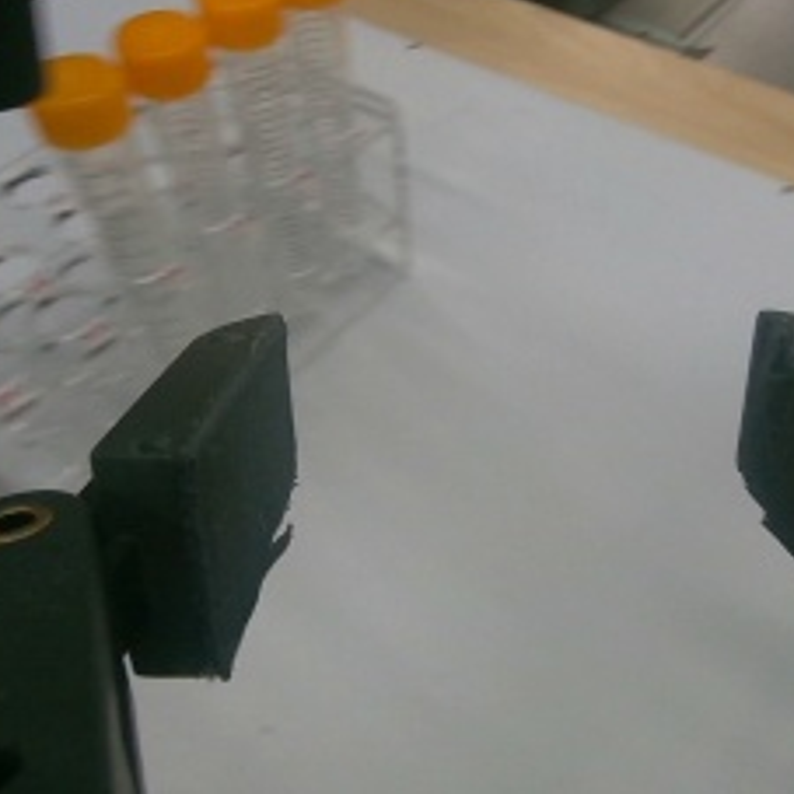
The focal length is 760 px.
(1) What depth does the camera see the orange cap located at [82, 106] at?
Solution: Looks like 0.156 meters.
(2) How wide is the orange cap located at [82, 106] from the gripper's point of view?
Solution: Maybe 0.019 meters.
